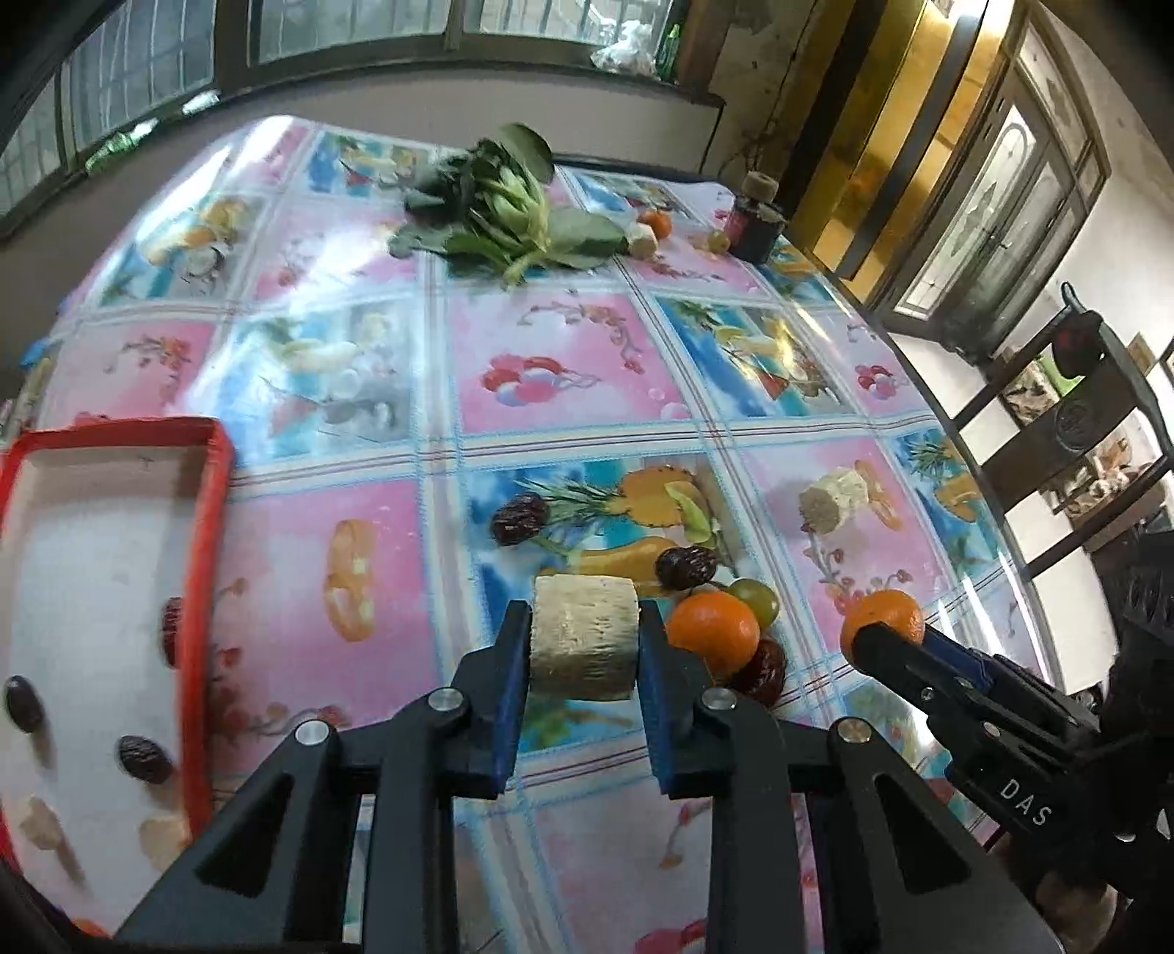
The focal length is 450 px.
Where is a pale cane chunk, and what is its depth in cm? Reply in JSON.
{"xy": [582, 635], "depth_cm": 10.2}
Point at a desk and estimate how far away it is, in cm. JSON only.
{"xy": [571, 382], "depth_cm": 24.8}
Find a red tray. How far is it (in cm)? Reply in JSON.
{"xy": [208, 529], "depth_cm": 13.8}
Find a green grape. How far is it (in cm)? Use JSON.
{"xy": [755, 599], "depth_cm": 17.4}
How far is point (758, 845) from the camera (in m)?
0.045
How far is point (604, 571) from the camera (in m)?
0.192
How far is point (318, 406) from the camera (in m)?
0.207
